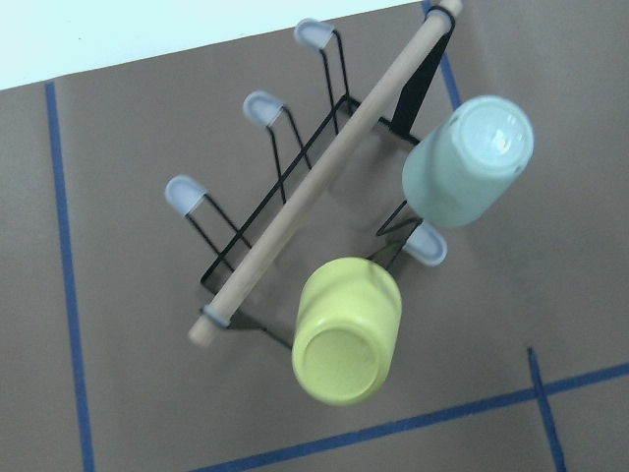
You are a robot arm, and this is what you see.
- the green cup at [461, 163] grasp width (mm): 55
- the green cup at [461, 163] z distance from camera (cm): 26.2
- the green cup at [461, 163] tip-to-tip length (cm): 8.8
